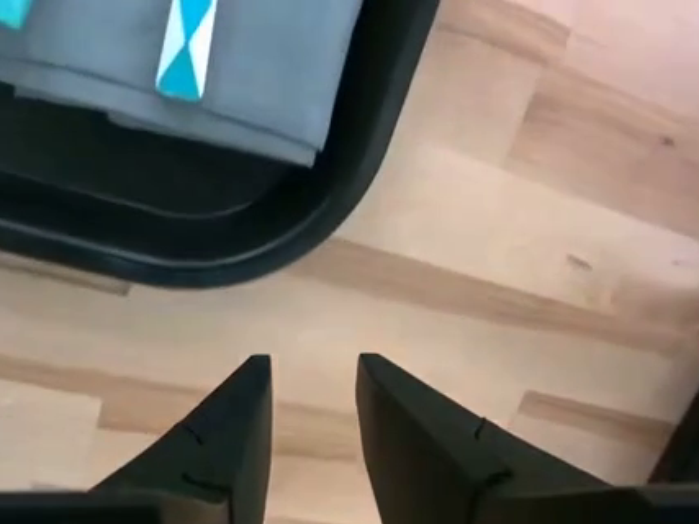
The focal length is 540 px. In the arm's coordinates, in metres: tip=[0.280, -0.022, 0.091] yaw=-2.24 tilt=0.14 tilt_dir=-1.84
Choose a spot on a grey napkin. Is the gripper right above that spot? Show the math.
Grey napkin: pixel (262, 82)
Going straight down, the gripper lands at: (270, 268)
Error right in the picture ≈ -0.003 m
Error up in the picture ≈ 0.064 m
Picture right, in the arm's axes = (cos(yaw), sin(yaw)) = (cos(-2.24), sin(-2.24)) = (-0.620, -0.784)
Picture up, in the arm's axes = (-sin(yaw), cos(yaw)) = (0.784, -0.620)
Move = error right × picture right + error up × picture up = -0.003 × (-0.620, -0.784) + 0.064 × (0.784, -0.620) = (0.052, -0.037) m
New position = tip + move = (0.280, -0.022) + (0.052, -0.037) = (0.332, -0.059) m
Length of the move = √(0.052² + (-0.037)²) = 0.064 m
Lined up (within 0.02 m)? 0.064 ≥ 0.02, so no
